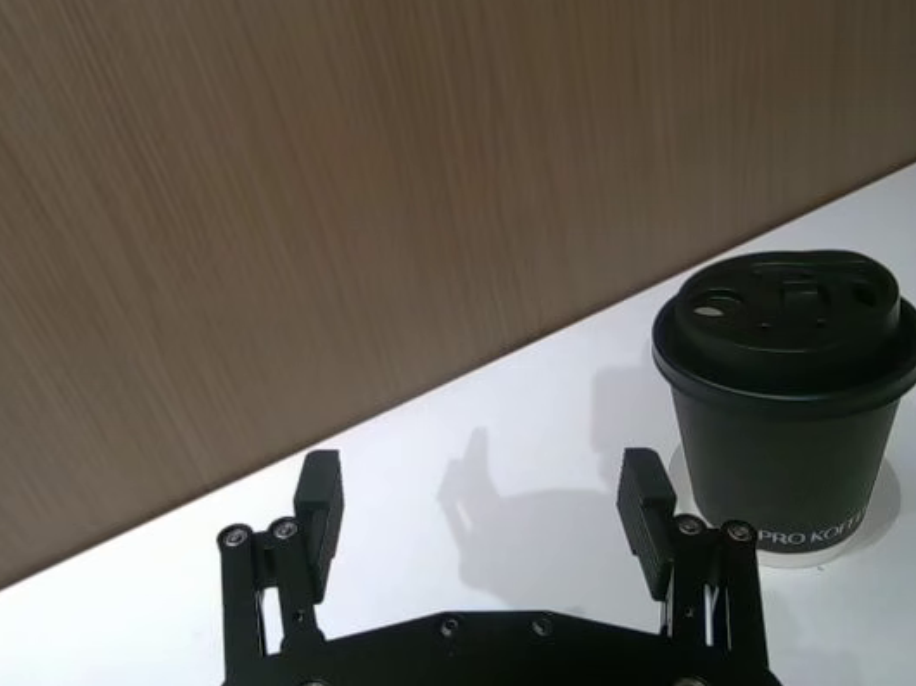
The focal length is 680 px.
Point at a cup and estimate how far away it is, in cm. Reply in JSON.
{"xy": [790, 398], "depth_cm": 20.4}
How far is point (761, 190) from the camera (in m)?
0.502
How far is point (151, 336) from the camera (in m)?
0.343
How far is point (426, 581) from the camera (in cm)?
29.8
